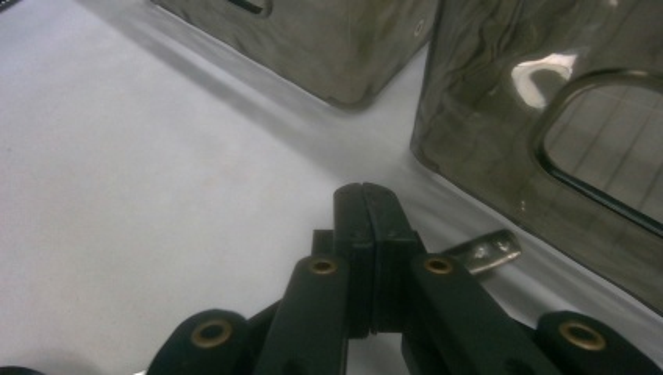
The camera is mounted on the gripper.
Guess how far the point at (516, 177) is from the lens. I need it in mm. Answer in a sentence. The estimated depth of the point at (516, 177) from the camera is 93 mm.
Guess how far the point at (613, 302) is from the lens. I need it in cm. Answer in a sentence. The z-distance from the camera to the point at (613, 302) is 9.6 cm.
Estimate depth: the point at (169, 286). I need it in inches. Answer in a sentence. The camera is separated from the point at (169, 286) by 4.3 in.
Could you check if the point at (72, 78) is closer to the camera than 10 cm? no
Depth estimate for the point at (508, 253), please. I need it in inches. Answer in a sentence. From where the picture was taken, the point at (508, 253) is about 4.1 in away.
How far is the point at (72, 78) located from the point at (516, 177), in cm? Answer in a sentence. The actual distance between the point at (72, 78) and the point at (516, 177) is close to 19.3 cm.
